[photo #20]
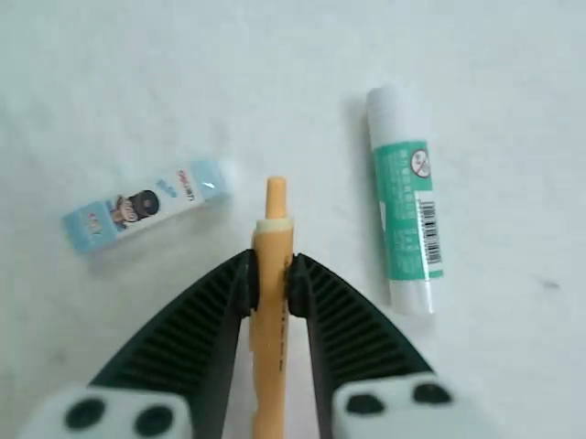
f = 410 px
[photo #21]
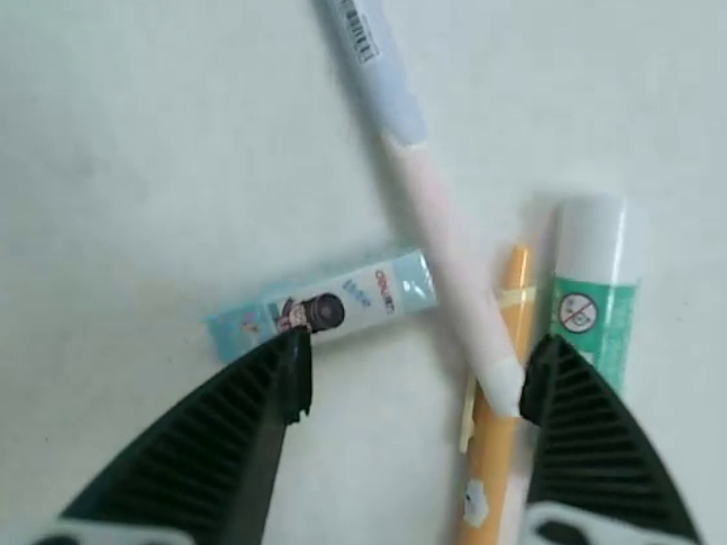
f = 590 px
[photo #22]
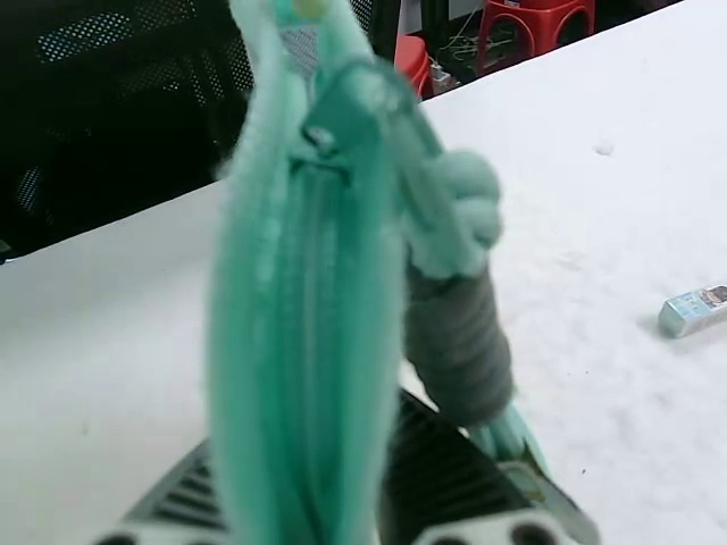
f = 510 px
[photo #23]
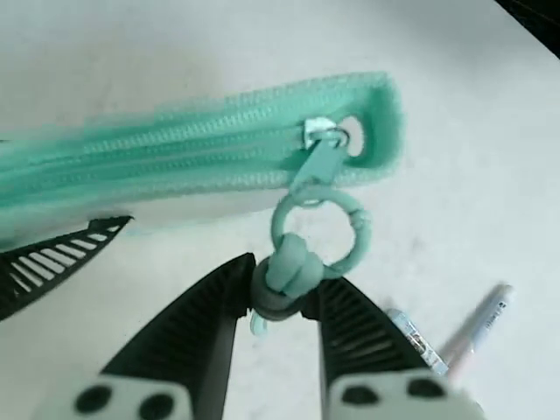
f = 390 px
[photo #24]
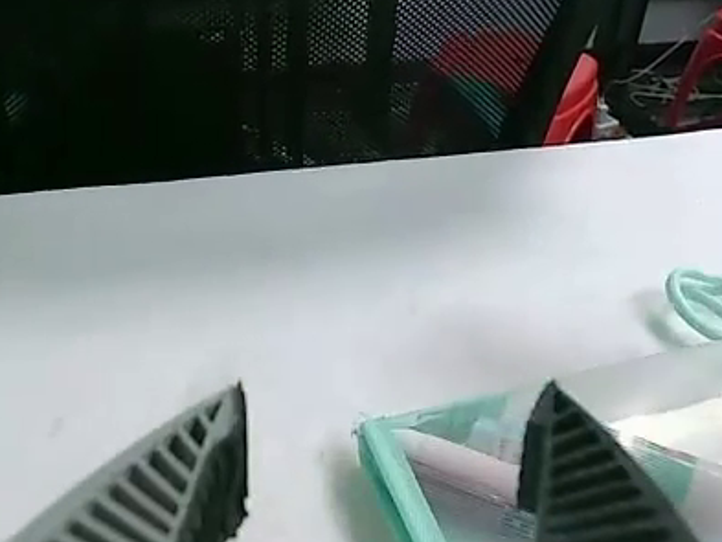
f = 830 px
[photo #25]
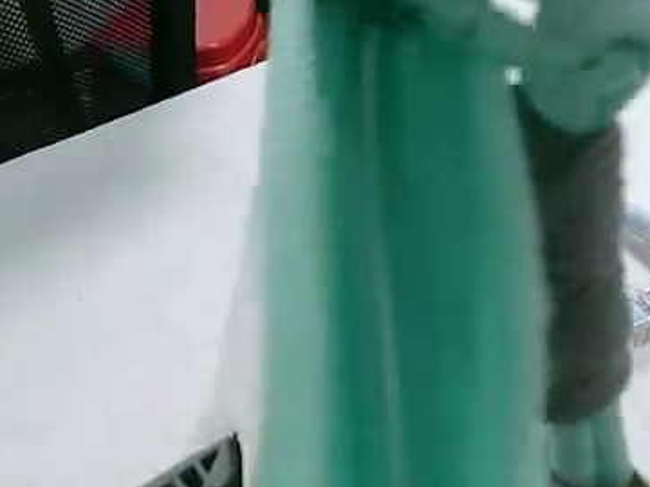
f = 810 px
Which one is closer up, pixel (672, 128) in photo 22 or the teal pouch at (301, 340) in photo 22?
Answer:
teal pouch at (301, 340) in photo 22
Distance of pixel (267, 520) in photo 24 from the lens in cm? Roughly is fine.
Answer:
30
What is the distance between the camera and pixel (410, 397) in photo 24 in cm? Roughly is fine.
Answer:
36
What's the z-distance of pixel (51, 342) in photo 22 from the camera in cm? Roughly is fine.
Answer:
33
